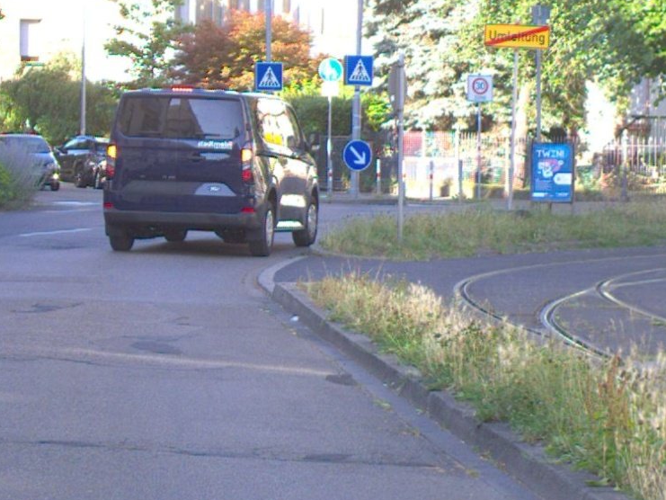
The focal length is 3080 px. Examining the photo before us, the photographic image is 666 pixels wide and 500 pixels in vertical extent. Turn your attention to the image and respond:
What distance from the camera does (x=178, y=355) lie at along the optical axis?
21335mm

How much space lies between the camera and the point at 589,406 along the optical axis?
14.7 metres

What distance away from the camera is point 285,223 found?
3660cm

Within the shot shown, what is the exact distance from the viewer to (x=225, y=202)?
3631 centimetres

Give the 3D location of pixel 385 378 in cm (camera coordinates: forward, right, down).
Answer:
(2028, 34, 84)

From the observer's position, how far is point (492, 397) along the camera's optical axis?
17.0 meters

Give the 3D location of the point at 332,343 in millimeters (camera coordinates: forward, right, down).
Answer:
(23341, -6, 706)

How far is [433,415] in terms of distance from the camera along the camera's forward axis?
701 inches

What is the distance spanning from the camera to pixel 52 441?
15.3m

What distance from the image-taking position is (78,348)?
2166 cm

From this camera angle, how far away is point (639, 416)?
1297cm

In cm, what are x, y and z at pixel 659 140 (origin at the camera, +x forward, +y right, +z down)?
(7957, 841, -279)
